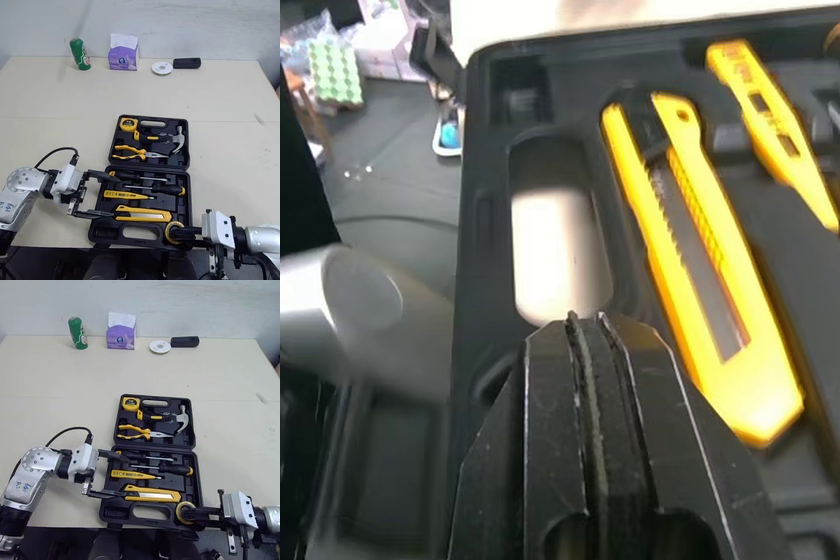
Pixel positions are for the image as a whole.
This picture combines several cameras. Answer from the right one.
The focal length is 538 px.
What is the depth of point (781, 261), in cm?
14.2
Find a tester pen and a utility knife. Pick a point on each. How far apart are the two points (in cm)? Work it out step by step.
Tester pen: at (776, 118), depth ≈ 18.4 cm
Utility knife: at (697, 257), depth ≈ 14.8 cm
Offset in the image plane ≈ 6.1 cm
Depth offset = 18.4 − 14.8 = 3.6 cm
Straight-line distance = √(offset in the image plane² + depth offset²) = √(6.1² + 3.6²) = 7.1 cm
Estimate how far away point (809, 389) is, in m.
0.12
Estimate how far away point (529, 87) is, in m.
0.23
